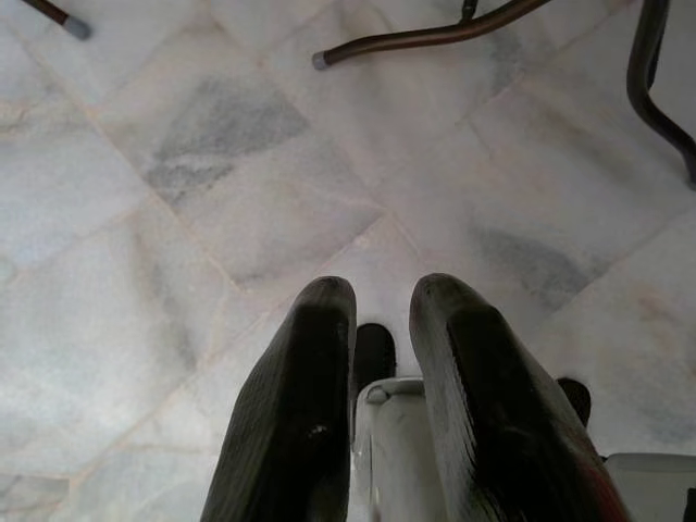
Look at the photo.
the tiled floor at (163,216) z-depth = 665 mm
